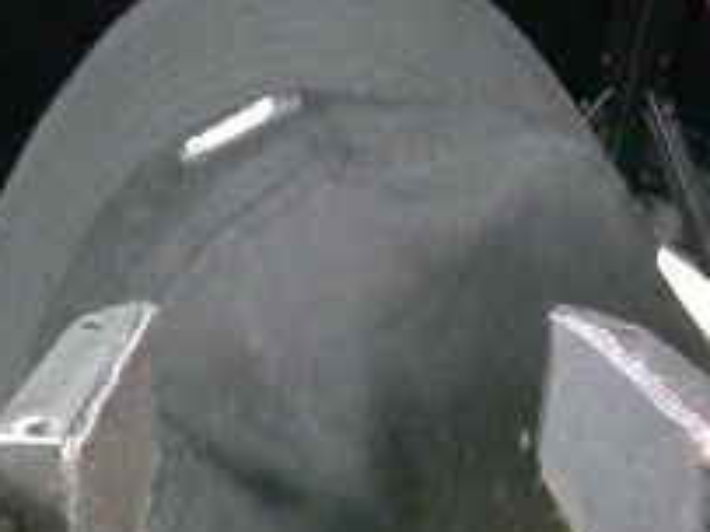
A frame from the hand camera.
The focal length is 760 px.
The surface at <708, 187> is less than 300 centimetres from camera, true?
yes

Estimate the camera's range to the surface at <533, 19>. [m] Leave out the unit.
1.278

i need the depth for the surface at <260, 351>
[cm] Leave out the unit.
13.9

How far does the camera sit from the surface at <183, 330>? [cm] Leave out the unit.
14.5

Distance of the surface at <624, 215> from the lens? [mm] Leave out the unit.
162

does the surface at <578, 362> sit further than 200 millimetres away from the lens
no

